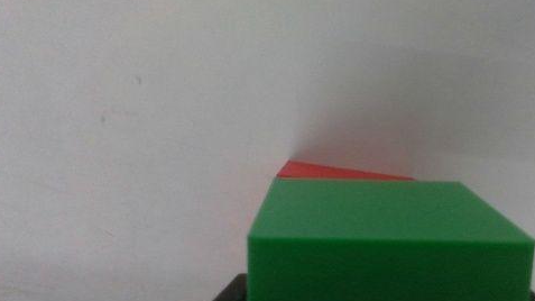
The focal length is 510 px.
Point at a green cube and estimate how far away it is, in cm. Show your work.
Position in the image: (388, 271)
Edges: (248, 272), (531, 272)
Size in the image = 531 − 248 = 283 px
Actual size ≈ 5.7 cm
Depth = focal length × actual size / size in the image = 510 × 5.7 / 283 = 10.3 cm
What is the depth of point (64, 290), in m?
0.195
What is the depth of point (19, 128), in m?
0.189
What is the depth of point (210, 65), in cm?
19.1
